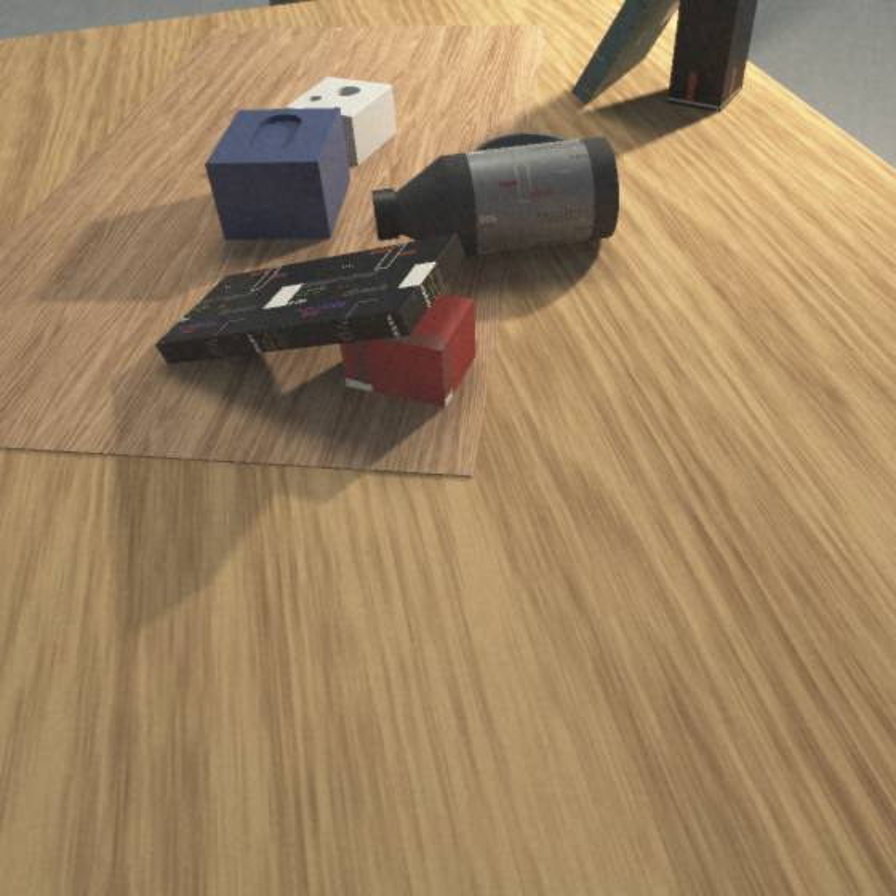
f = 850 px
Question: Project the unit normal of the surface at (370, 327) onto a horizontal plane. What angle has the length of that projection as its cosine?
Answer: 0°

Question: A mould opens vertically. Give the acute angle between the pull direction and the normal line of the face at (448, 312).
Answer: 0°

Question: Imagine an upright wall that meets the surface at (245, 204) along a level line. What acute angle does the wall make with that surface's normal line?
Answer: 90°

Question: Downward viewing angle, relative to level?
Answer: 43°

